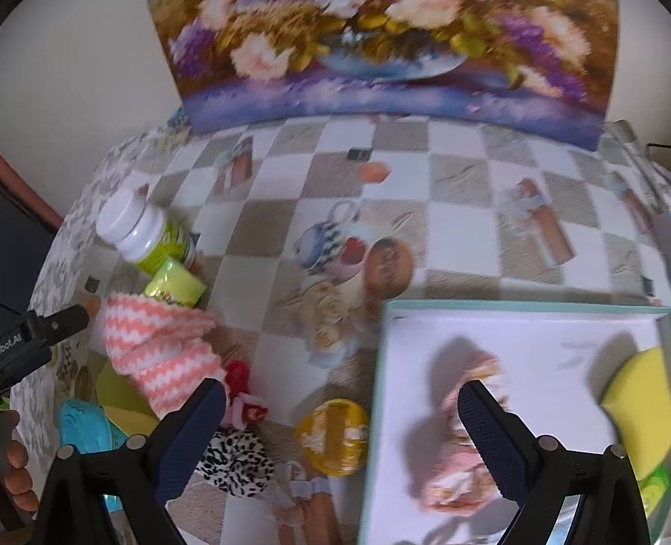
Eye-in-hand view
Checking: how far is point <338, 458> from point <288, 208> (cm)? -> I get 21.9 cm.
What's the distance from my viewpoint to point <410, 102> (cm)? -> About 29.6 cm.
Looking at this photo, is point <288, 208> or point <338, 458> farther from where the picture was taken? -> It would be point <288, 208>.
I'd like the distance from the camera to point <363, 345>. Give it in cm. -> It's about 20.2 cm away.
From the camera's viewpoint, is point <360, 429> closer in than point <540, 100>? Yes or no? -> yes
